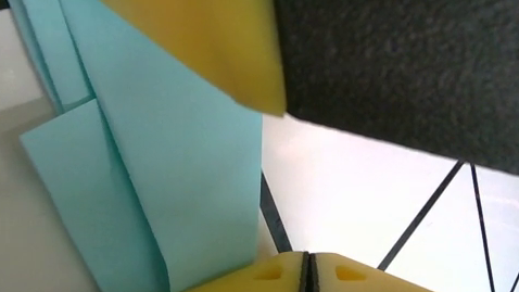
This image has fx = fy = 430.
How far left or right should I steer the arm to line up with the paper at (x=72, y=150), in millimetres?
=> Left by 36 mm
